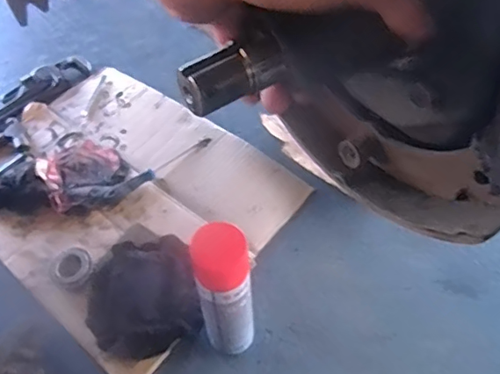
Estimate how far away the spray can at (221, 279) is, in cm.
66.3
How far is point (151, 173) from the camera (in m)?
0.944
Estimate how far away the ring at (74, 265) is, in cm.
83.4
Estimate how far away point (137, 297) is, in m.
0.763
